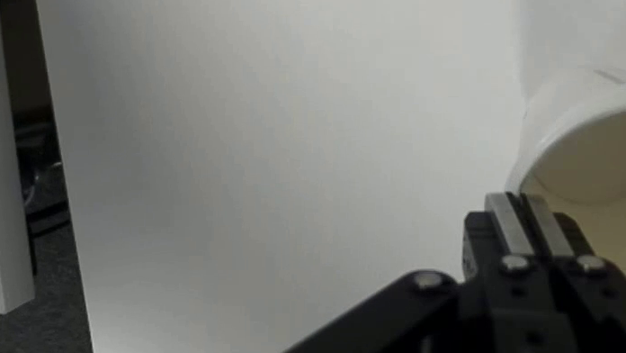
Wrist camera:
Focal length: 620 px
Give the 3D distance separating the spot at pixel (x=118, y=86) and the spot at pixel (x=110, y=259).
A: 6.0 centimeters B: 11.2 centimeters C: 3.2 centimeters D: 1.7 centimeters

B: 11.2 centimeters

Say how far the spot at pixel (x=4, y=21) is from the spot at pixel (x=119, y=349).
A: 4.9 centimeters B: 45.2 centimeters C: 10.3 centimeters D: 21.6 centimeters

D: 21.6 centimeters

What distance is the spot at pixel (x=119, y=349) from the camera at?
A: 42.4 centimeters B: 79.9 centimeters C: 22.5 centimeters

A: 42.4 centimeters

Is the separation between the spot at pixel (x=4, y=21) and the camera under 60 centimeters?
A: No B: Yes

B: Yes

Which lies at a shorter distance from the camera: the spot at pixel (x=110, y=259) or the spot at pixel (x=594, y=267)?
A: the spot at pixel (x=594, y=267) B: the spot at pixel (x=110, y=259)

A: the spot at pixel (x=594, y=267)

depth from camera for the spot at pixel (x=414, y=279)
A: 18.9 centimeters B: 12.0 centimeters C: 30.0 centimeters

B: 12.0 centimeters

how much further back is the spot at pixel (x=118, y=86) compared to the spot at pixel (x=394, y=69)
A: 2.3 centimeters B: 7.5 centimeters C: 4.1 centimeters

B: 7.5 centimeters

